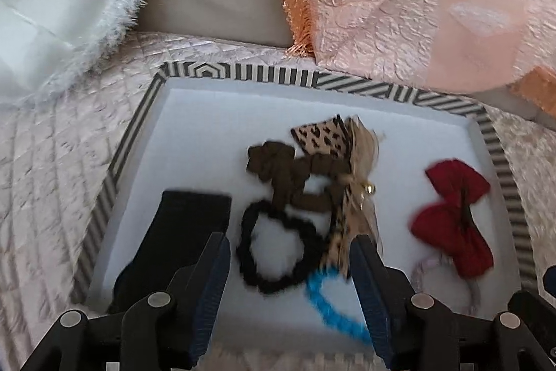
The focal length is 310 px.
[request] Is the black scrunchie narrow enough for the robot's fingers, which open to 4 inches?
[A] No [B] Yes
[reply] B
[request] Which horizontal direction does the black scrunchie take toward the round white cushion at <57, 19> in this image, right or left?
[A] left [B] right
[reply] A
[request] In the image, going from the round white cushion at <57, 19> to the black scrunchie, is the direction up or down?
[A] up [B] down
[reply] B
